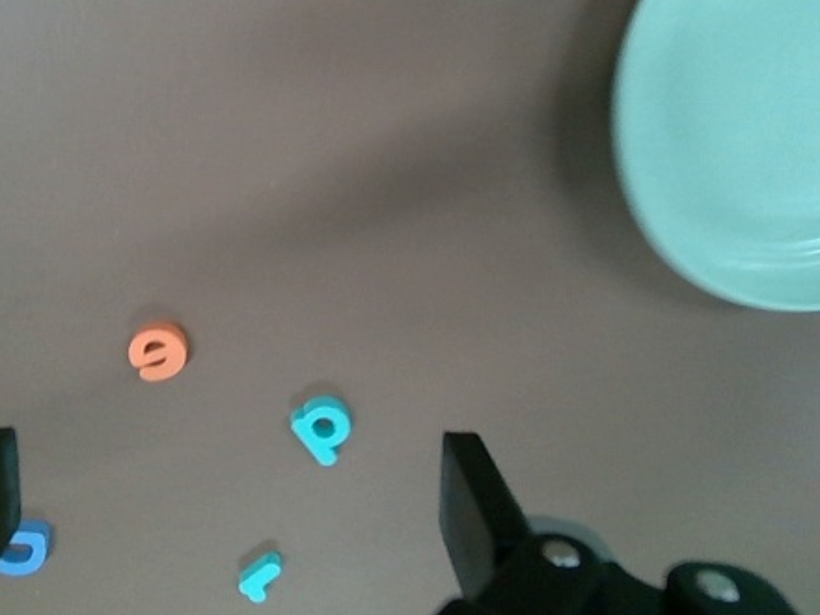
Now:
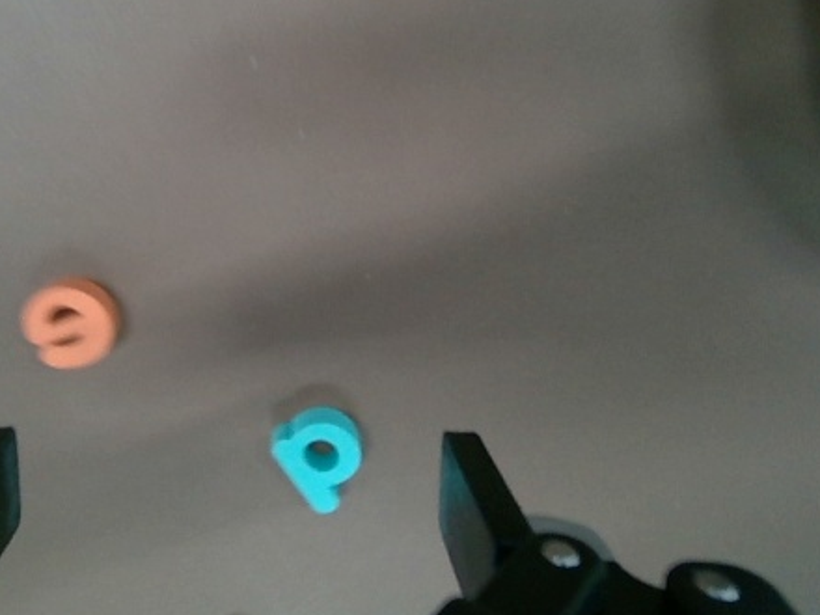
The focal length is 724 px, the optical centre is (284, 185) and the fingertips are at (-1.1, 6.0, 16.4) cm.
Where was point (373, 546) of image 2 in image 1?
[361, 486]
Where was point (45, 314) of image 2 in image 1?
[143, 347]
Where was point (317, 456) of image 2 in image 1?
[321, 428]
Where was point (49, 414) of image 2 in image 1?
[144, 411]
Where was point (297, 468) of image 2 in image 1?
[308, 437]
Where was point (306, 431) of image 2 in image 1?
[313, 412]
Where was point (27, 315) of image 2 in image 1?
[131, 349]
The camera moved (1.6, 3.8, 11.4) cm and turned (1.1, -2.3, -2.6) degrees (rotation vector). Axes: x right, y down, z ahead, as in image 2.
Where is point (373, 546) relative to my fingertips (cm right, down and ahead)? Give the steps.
Match in image 1: (361, 486)
Lens distortion: small
With the camera's turn undone = (361, 486) rotated by (-1.1, 2.3, 2.6) degrees = (377, 508)
Shift in y = 508 - 546 = -38 px
Pixels from centre = 508 - 185 = 323 px
Depth = (focal length * move down - pixels from centre * move ahead) / shift = (724 * 3.8 - 323 * 11.4) / (-38) = (2751.2 - 3682.2) / (-38) = -931 / (-38) = 24.5 cm
Right of the camera ~ 3.1 cm
Down from the camera ~ 12.4 cm
Offset = (right, down, depth) - fingertips = (3.1, 12.4, 24.5) - (-1.1, 6.0, 16.4) = (4.2, 6.4, 8.1) cm
Between the fingers? no
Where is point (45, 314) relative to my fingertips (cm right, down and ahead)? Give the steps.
Match in image 1: (143, 347)
Lens distortion: small
With the camera's turn undone = (143, 347) rotated by (-1.1, 2.3, 2.6) degrees = (165, 355)
Shift in x = 165 - 45 = 120 px
Pixels from centre = 165 - 284 = -119 px
Depth = (focal length * move right - pixels from centre * move ahead) / shift = (724 * 1.6 - (-119) * 11.4) / 120 = (1158.4 - (-1356.6)) / 120 = 2515 / 120 = 21.0 cm
Right of the camera = (x - centre x) * depth / focal length = (45 - 284) * 21.0 / 724 = -6.9 cm
Down from the camera = (y - centre y) * depth / focal length = (314 - 185) * 21.0 / 724 = 3.7 cm
Offset = (right, down, depth) - fingertips = (-6.9, 3.7, 21.0) - (-1.1, 6.0, 16.4) = (-5.8, -2.3, 4.6) cm
Between the fingers? no
